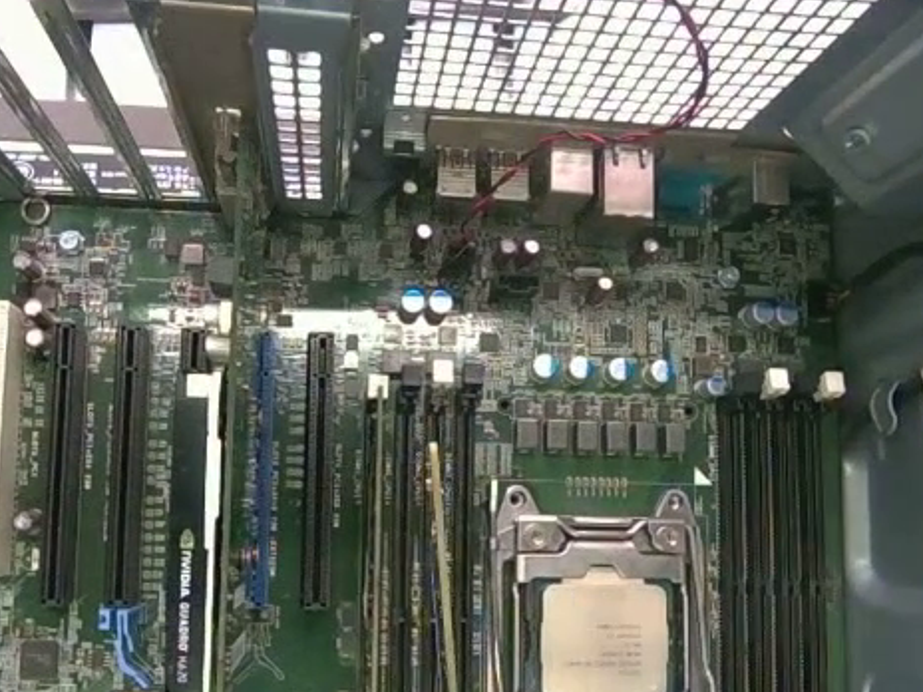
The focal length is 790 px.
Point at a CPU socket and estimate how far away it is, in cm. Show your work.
Location: (599, 671)
Edges: (487, 632), (708, 643)
Size in the image = √((708 - 487)² + (643 - 632)²) = 221 px
Physical size ≈ 7.6 cm
Distance = focal length · physical size / size in the image = 790 · 7.6 / 221 = 27.2 cm
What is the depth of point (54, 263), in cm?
26.0
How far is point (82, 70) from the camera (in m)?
0.186
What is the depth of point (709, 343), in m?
0.280
